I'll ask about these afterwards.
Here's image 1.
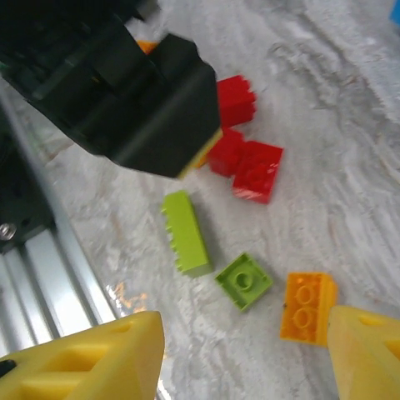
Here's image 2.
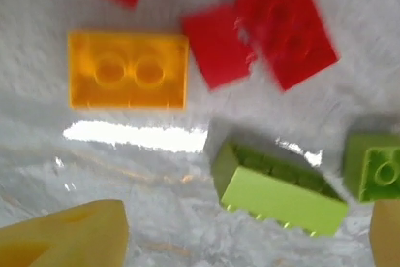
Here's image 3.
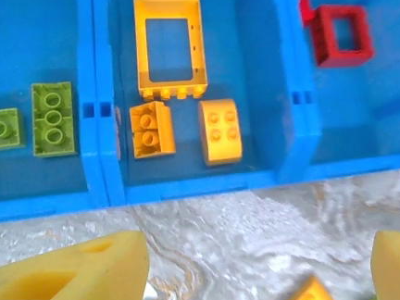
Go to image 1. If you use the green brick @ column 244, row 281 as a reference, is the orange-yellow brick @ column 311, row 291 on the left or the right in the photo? Right
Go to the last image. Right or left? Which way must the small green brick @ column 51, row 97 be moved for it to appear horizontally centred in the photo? Right
